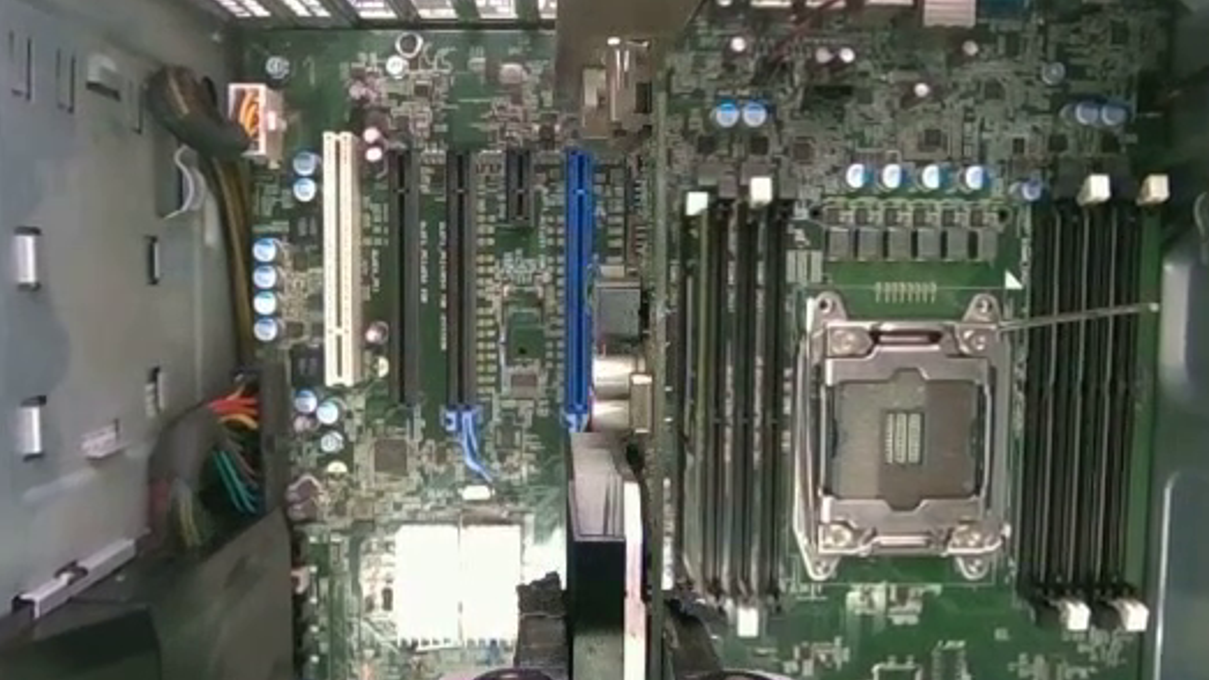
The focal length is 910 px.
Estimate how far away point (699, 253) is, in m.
0.32
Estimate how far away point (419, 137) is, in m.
0.32
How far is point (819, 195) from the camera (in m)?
0.32
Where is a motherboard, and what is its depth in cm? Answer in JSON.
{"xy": [905, 223], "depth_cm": 31.9}
